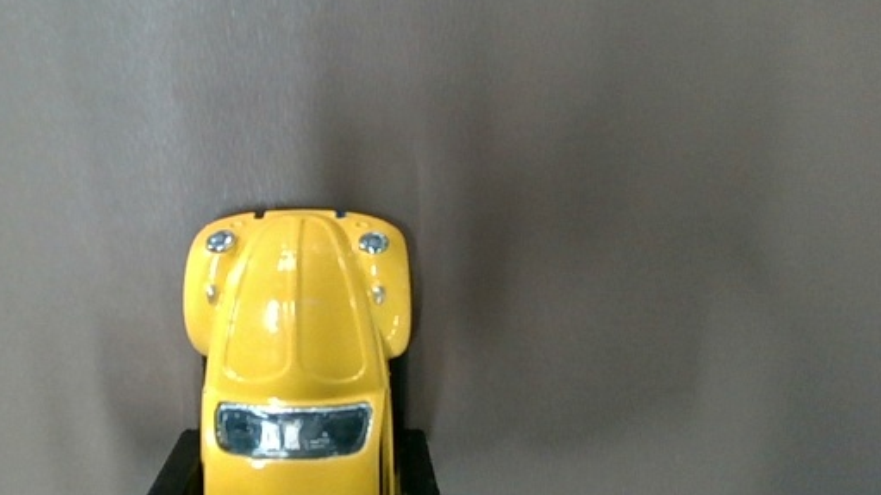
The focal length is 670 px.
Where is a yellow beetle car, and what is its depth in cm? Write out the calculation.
Position in the image: (297, 295)
Edge pixels: (202, 414), (392, 414)
Apparent size = 392 − 202 = 190 px
Physical size ≈ 3.6 cm
Distance = focal length × physical size ÷ apparent size = 670 × 3.6 ÷ 190 = 12.7 cm
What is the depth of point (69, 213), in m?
0.150
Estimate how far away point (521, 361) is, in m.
0.154
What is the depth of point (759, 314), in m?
0.151
